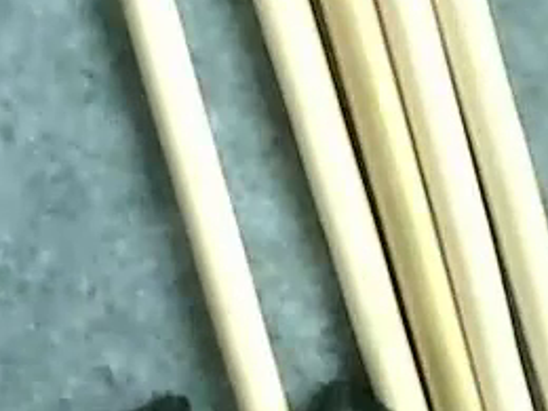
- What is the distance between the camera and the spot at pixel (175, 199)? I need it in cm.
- 11.4cm
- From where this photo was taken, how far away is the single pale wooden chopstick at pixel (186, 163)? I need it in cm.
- 11.0cm
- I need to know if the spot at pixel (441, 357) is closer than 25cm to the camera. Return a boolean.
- true
